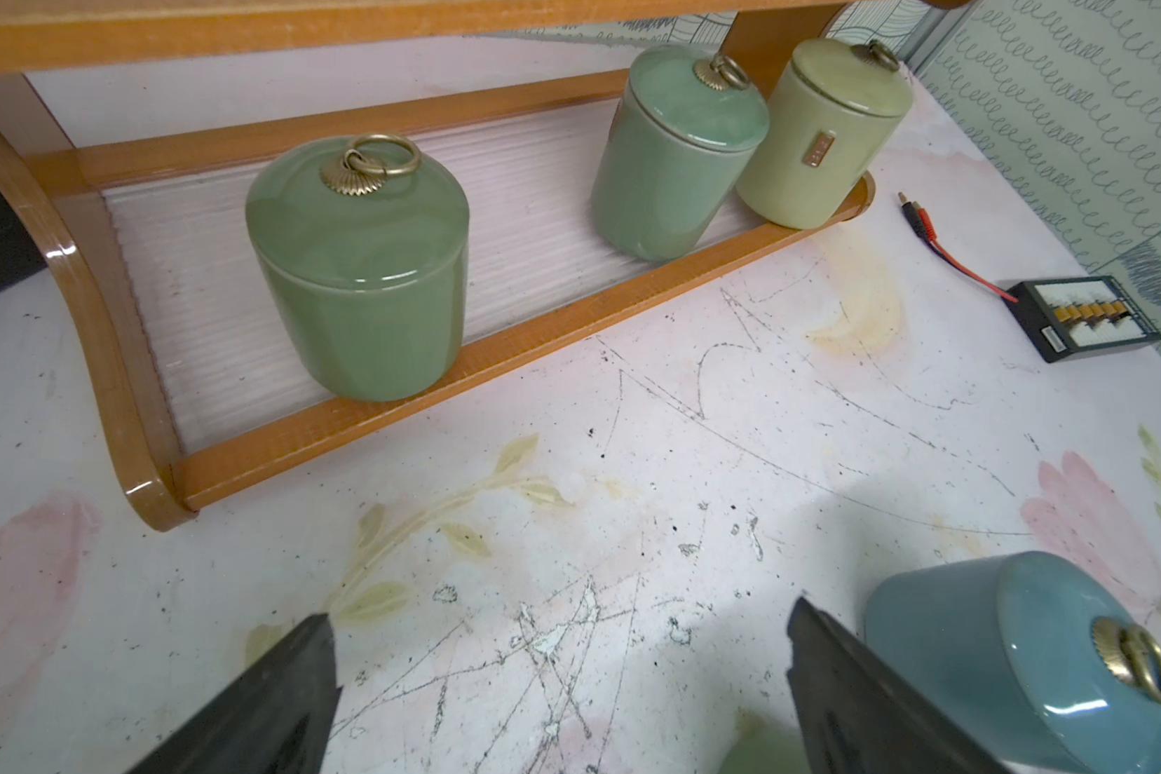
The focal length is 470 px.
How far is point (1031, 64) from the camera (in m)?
0.55
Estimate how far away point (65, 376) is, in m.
0.21
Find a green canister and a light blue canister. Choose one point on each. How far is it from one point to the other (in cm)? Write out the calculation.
Green canister: pixel (690, 120), depth ≈ 23.3 cm
Light blue canister: pixel (1007, 635), depth ≈ 18.3 cm
Offset in the image plane ≈ 23.9 cm
Depth offset = 23.3 − 18.3 = 5.0 cm
Straight-line distance = √(offset in the image plane² + depth offset²) = √(23.9² + 5.0²) = 24.4 cm
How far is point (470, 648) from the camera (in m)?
0.20
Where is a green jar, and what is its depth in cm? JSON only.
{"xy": [353, 212], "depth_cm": 15.6}
